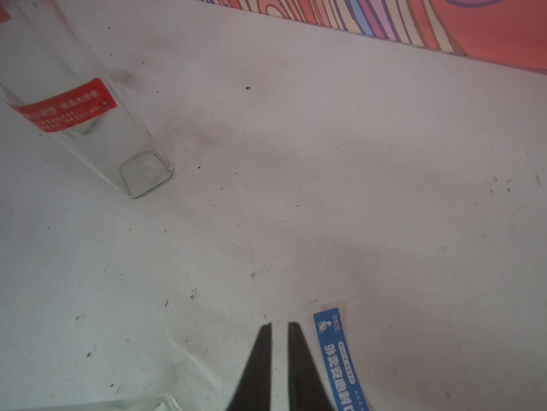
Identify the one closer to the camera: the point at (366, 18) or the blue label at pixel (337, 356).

blue label at pixel (337, 356)

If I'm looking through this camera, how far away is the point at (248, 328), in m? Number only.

0.191

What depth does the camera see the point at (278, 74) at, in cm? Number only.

31.8

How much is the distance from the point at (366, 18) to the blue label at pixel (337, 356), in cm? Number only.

43.1

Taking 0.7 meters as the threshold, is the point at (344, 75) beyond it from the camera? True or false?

False.

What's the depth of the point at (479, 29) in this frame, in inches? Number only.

12.1

